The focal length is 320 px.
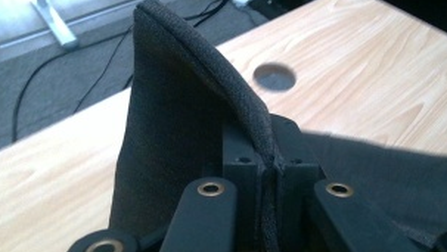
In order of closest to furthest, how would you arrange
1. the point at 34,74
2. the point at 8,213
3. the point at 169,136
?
1. the point at 169,136
2. the point at 8,213
3. the point at 34,74

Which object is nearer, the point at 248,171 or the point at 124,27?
the point at 248,171

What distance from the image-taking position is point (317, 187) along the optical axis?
76mm

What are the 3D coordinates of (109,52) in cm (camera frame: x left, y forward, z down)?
(47.5, 137.5, -30.7)

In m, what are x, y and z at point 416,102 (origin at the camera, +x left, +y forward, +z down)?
(-0.213, 0.344, -0.026)

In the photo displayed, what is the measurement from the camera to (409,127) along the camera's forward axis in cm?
32.1

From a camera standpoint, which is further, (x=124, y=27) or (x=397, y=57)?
(x=124, y=27)

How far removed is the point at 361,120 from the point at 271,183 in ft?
0.902

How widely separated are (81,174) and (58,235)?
5.6cm

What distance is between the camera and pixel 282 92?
1.165 feet

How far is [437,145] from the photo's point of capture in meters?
0.306

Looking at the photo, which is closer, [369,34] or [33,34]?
[369,34]

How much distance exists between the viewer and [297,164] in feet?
0.274

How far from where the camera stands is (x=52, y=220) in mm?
260

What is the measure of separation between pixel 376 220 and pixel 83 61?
4.721 feet

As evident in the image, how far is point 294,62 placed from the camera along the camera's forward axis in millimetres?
387

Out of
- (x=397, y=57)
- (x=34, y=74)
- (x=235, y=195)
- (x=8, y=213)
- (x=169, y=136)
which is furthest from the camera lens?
(x=34, y=74)

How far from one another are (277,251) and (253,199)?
0.056 ft

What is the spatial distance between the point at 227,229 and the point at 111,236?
0.024 m

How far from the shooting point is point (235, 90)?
99mm

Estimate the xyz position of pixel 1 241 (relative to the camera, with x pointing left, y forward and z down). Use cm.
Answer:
(17.4, 24.9, 9.0)

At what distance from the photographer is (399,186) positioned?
26.6 cm

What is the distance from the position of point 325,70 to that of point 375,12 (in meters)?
0.160
